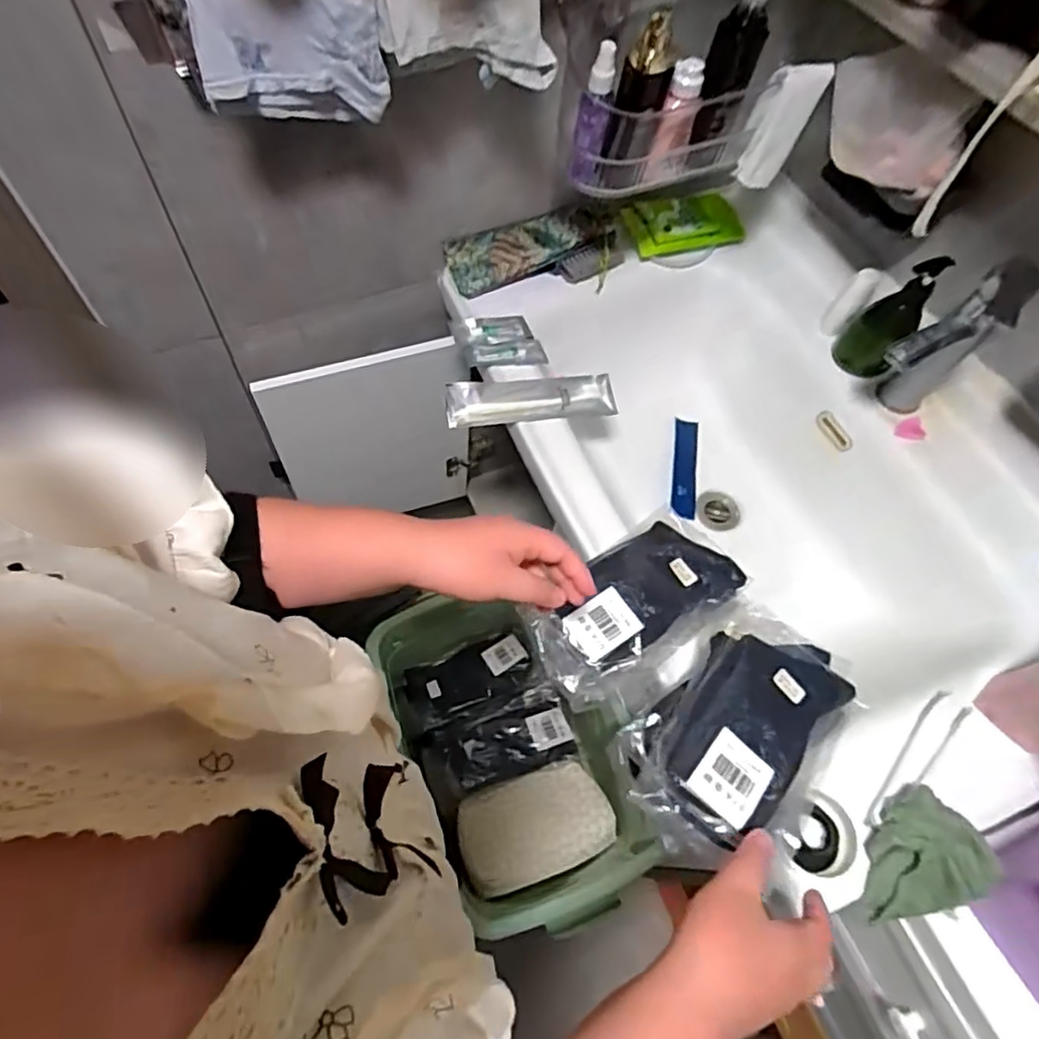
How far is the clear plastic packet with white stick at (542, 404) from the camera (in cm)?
72.3
